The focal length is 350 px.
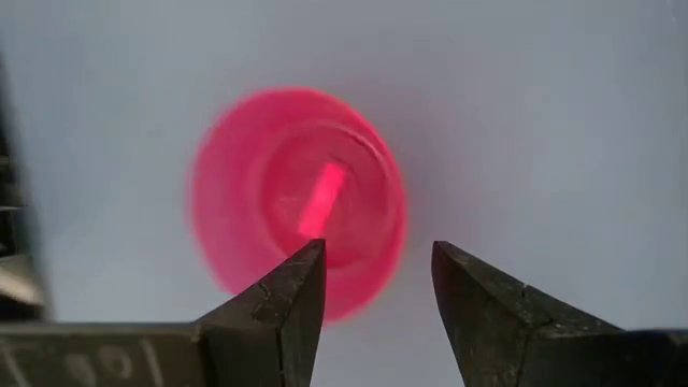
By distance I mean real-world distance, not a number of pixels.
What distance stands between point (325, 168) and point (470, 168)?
0.08 m

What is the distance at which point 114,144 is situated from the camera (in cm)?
24.5

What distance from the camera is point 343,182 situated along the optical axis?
194 millimetres

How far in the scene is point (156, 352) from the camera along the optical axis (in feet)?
0.11

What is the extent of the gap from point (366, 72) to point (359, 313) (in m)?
0.14

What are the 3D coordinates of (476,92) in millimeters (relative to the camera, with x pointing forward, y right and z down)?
(173, 65, -51)

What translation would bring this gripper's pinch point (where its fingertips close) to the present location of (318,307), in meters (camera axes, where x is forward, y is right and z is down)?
(-0.017, -0.018, 0.012)

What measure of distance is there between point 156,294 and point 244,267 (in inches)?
3.38

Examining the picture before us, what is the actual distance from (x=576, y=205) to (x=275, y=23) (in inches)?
7.27

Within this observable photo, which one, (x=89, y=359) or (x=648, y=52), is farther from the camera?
(x=648, y=52)

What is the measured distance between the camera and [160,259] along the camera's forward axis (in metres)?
0.24

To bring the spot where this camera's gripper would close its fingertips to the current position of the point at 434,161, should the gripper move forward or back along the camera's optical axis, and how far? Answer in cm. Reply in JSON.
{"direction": "forward", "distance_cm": 7.2}

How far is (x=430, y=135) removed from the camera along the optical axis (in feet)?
0.59

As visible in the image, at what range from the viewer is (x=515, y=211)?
17.0cm

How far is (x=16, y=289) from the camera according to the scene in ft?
0.87

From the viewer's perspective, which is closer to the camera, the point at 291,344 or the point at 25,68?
the point at 291,344

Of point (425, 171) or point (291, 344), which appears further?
point (425, 171)

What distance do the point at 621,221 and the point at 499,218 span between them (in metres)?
0.05

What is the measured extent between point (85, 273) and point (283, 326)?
28.3 centimetres

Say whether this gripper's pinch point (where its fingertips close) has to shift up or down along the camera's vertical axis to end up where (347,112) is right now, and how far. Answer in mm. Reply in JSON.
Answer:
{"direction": "up", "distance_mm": 62}

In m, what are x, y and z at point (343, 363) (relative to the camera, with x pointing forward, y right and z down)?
(0.208, -0.002, 0.102)

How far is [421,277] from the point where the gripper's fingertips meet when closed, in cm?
8.7

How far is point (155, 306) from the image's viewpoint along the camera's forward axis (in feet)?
0.83

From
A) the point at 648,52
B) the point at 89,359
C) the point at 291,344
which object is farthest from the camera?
the point at 648,52

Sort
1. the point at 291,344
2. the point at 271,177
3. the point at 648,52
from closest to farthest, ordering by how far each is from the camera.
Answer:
the point at 291,344 → the point at 648,52 → the point at 271,177

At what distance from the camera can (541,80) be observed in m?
0.16

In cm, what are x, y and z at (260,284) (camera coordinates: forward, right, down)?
(7.5, -1.9, 1.9)
